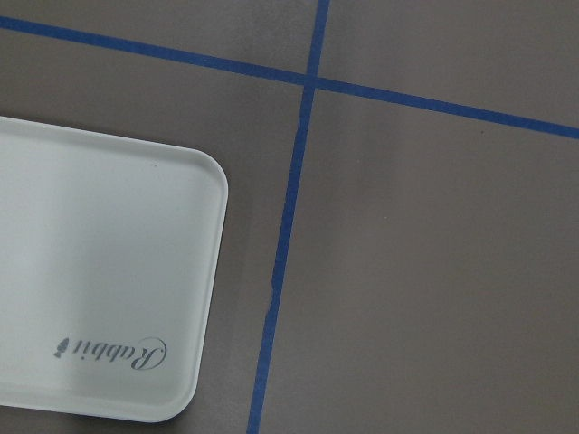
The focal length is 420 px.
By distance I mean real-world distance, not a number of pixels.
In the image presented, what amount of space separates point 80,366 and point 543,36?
50.9 centimetres

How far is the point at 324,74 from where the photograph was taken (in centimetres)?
37.2

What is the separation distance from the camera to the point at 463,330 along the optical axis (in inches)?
14.84

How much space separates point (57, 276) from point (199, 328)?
12.4cm

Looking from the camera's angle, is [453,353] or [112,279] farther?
[453,353]

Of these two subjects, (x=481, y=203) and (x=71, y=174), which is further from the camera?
(x=481, y=203)

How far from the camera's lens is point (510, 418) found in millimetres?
378

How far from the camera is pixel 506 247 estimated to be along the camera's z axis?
1.258ft

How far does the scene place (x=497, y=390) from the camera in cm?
37.8

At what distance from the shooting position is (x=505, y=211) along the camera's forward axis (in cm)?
38.4

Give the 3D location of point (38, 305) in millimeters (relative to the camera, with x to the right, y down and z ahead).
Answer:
(-206, 74, 341)

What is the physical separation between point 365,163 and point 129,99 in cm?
21.2

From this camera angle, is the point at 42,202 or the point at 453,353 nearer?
the point at 42,202

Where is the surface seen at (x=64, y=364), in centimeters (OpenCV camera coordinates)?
(-18.5, 12.3, 34.2)

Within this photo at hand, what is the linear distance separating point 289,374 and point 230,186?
0.170 meters

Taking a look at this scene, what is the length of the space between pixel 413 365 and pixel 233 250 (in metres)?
0.190

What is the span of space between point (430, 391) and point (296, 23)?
1.146ft

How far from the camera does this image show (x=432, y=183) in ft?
1.242

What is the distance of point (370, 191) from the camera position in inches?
14.68

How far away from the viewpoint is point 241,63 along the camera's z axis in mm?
365

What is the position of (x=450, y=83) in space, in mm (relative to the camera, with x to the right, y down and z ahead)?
(148, -121, 383)
